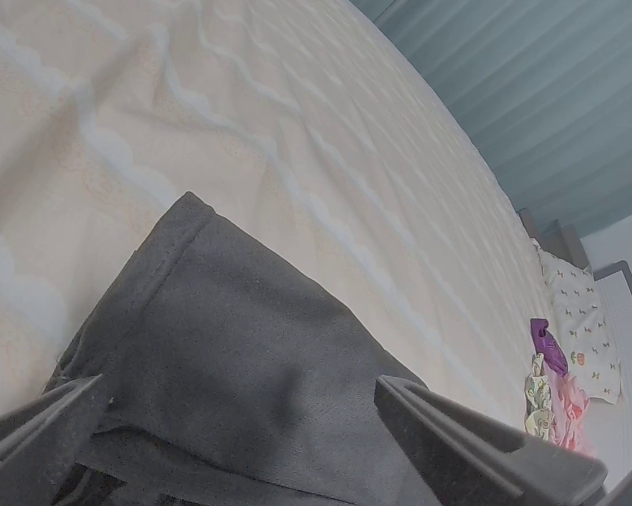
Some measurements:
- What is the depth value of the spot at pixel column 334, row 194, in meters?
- 0.235 meters
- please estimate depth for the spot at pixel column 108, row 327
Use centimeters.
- 8.8 centimeters
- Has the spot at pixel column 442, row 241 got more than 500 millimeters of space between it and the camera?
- no
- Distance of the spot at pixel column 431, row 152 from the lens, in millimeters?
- 523 millimeters
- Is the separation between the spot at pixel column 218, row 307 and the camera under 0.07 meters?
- no
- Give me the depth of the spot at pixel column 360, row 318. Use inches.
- 8.1 inches
